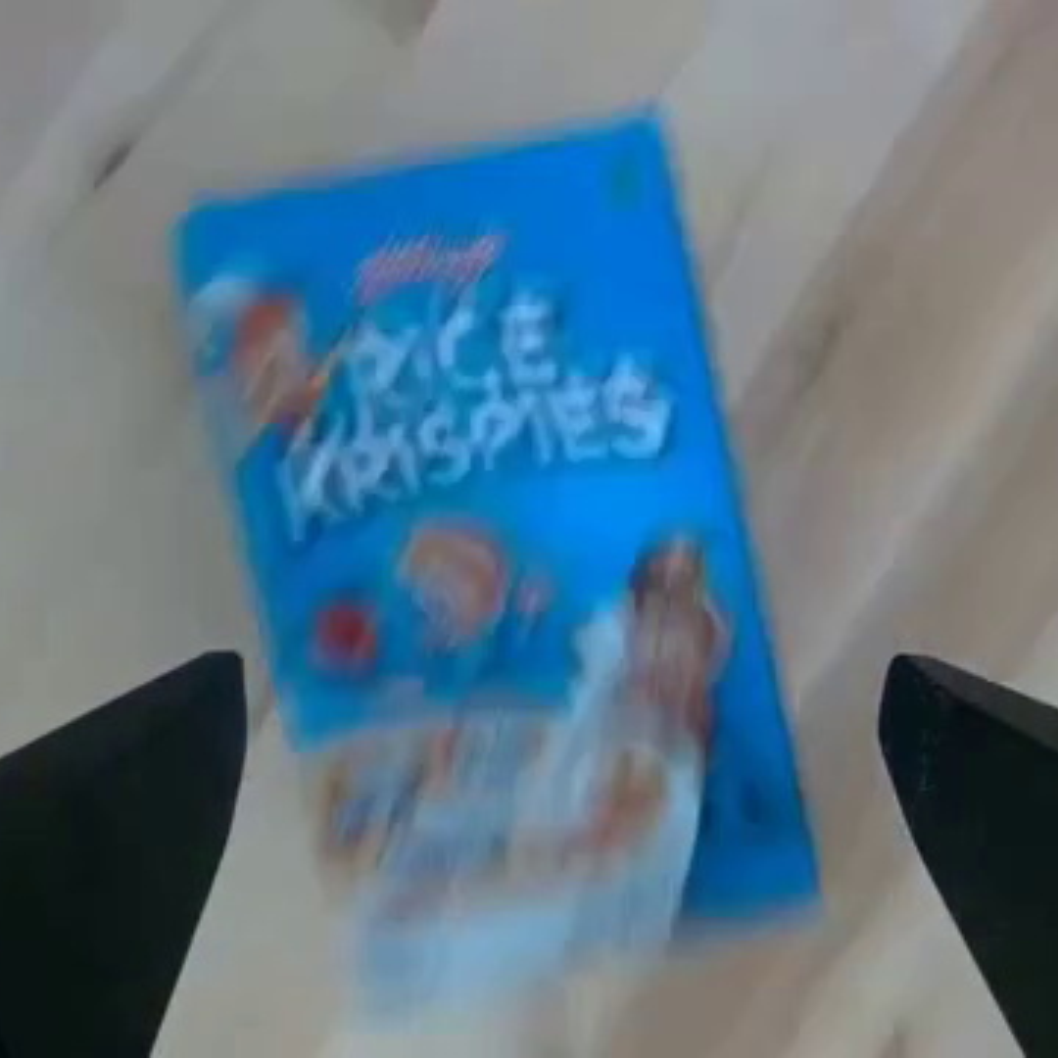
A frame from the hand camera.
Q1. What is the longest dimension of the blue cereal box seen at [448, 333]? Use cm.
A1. 12.3cm

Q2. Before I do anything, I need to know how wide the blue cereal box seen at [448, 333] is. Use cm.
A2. 7.4cm

